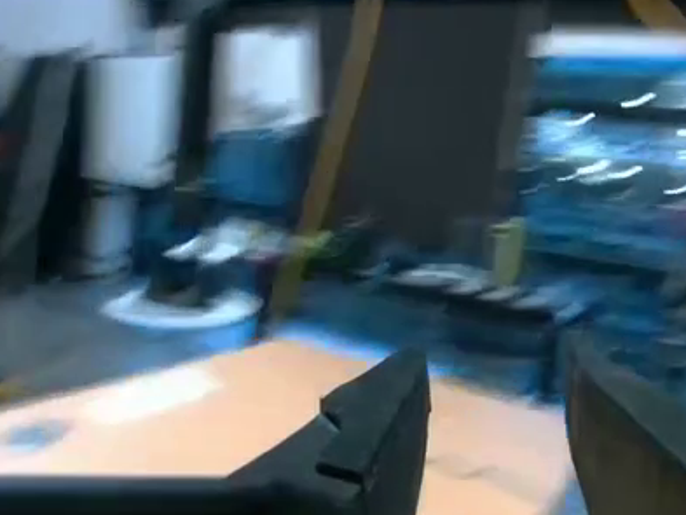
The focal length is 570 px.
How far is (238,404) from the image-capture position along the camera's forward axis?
922mm

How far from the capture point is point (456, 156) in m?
2.126

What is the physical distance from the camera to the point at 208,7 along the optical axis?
1.559 m

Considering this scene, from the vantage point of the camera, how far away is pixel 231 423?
2.781 feet

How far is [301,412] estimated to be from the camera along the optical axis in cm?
89.9

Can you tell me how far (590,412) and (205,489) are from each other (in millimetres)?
64

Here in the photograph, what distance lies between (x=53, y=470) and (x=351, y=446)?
74.3cm

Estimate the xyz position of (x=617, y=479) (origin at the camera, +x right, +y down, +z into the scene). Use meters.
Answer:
(0.038, 0.031, 0.072)

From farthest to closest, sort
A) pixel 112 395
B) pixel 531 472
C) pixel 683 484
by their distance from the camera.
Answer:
pixel 112 395 → pixel 531 472 → pixel 683 484

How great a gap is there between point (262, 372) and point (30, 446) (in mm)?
396

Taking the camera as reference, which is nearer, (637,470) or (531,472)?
(637,470)

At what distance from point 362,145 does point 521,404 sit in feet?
4.838

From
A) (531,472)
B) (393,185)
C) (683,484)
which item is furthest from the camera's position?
(393,185)

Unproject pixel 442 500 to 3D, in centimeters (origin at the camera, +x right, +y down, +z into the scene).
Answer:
(12.2, 29.6, 67.1)

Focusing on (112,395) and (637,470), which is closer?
(637,470)

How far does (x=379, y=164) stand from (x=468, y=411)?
1438mm

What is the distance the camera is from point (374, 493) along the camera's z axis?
0.060 meters

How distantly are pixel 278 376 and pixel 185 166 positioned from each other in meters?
0.853

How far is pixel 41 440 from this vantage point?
2.509 feet

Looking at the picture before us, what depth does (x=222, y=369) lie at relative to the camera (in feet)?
3.515

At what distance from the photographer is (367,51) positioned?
88.45 inches

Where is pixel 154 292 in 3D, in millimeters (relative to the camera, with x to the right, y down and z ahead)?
(-561, 108, 1819)
